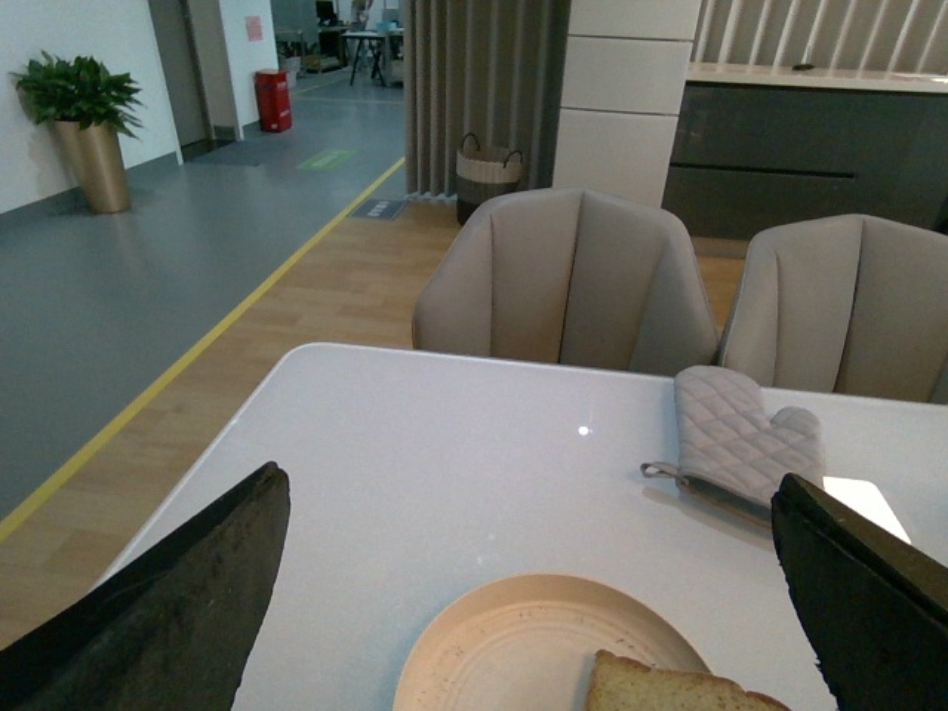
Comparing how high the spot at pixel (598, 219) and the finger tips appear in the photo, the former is higher.
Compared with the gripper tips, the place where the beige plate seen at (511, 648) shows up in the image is lower.
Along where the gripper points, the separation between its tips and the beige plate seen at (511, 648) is 8.0 inches.
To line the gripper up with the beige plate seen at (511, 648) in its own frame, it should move 0.8 inches right and 13.6 inches down.
